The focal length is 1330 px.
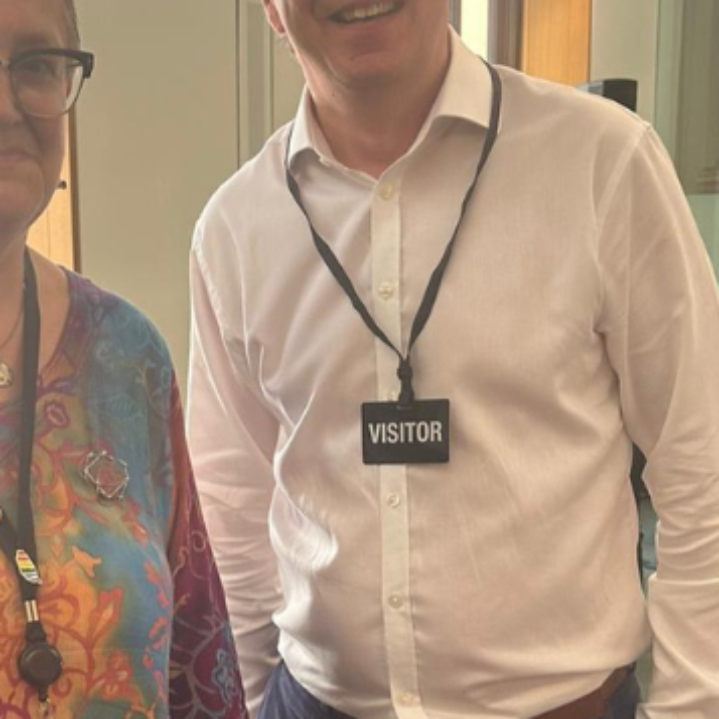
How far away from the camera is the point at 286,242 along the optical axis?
142 cm

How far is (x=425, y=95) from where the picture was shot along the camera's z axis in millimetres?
1351

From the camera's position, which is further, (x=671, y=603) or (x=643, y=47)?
(x=643, y=47)

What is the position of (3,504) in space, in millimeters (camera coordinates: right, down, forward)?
(-272, 110, 993)

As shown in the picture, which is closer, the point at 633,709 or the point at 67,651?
the point at 67,651

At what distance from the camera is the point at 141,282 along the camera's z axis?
4241 millimetres

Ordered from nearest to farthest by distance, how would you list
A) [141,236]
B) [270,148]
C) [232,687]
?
[232,687] < [270,148] < [141,236]

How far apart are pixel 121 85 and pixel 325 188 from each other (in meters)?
2.90

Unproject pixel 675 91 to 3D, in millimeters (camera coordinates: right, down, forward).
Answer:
(1812, -1533, 8026)

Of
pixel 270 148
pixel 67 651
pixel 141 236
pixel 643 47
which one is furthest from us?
pixel 643 47

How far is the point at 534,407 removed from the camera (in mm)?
1292

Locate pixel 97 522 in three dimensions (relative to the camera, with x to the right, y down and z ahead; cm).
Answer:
(-21, 13, 104)

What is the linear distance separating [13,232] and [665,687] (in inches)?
29.5

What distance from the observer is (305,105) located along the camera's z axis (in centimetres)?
143

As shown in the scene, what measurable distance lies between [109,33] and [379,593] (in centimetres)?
316

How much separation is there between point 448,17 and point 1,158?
1.73 feet

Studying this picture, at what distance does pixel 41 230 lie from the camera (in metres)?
4.07

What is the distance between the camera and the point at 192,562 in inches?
47.0

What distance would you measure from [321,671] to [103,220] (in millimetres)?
2969

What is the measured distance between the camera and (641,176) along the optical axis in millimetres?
1286

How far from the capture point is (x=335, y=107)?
1.37 meters

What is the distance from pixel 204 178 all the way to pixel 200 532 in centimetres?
335

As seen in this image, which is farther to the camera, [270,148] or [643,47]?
[643,47]
